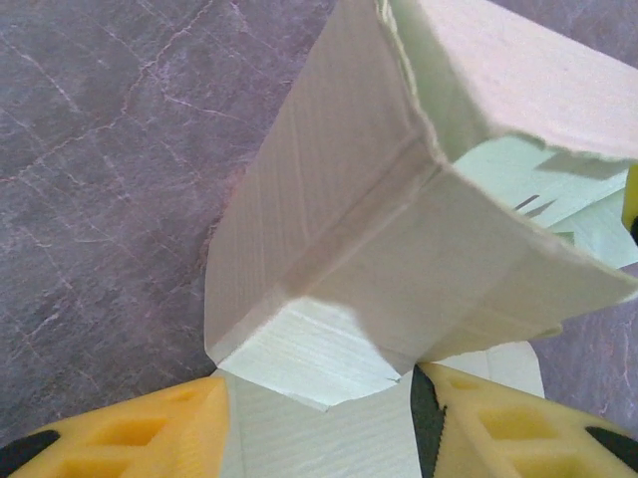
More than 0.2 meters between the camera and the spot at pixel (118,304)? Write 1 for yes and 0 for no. 0
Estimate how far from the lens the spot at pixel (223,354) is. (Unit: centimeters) 10.0 centimeters or so.
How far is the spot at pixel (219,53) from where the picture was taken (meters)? Around 0.157 meters.
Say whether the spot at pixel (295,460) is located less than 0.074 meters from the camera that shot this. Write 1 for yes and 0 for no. 0
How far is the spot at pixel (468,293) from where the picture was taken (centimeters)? Estimated at 6.9 centimeters.
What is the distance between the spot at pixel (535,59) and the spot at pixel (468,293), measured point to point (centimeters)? Just about 4.3 centimeters.
